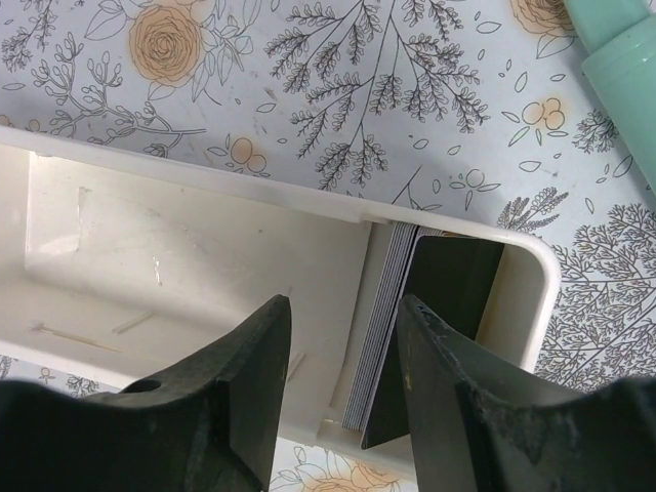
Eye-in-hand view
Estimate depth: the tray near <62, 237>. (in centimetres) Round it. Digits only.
25

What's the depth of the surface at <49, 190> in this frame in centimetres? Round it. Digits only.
24

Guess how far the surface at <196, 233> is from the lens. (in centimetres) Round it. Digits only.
23

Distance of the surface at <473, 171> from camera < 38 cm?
Yes

